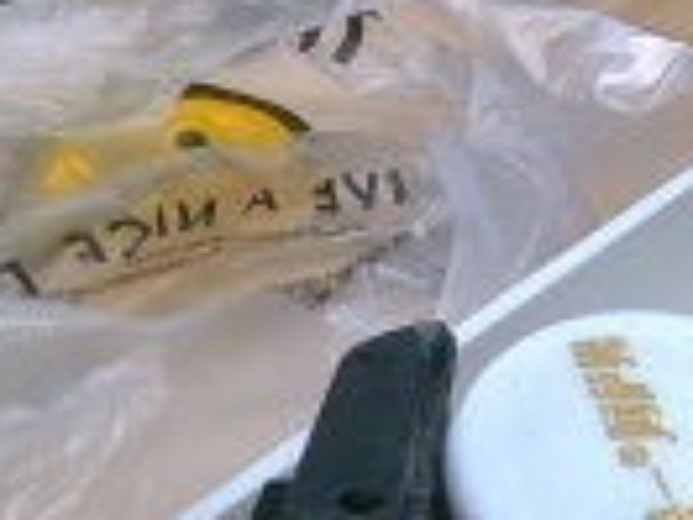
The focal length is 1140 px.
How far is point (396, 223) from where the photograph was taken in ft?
1.087

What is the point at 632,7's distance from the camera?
0.479m

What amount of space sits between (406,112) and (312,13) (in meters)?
0.044

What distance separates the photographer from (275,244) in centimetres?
35.0

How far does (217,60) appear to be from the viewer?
33.6 centimetres

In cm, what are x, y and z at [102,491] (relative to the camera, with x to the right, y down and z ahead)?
(-4.0, 3.9, 19.5)

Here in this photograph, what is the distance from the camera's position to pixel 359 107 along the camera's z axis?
36.3 centimetres

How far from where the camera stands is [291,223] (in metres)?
0.351

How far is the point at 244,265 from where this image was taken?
1.145 ft

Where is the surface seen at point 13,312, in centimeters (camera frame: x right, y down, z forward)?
(-5.6, 0.9, 20.4)

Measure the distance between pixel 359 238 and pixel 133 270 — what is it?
2.71 inches

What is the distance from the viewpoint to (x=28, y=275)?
337 millimetres

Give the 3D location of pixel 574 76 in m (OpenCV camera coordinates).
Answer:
(0.063, -0.050, 0.308)

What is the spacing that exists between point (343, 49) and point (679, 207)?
0.450 feet

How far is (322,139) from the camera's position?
14.13 inches
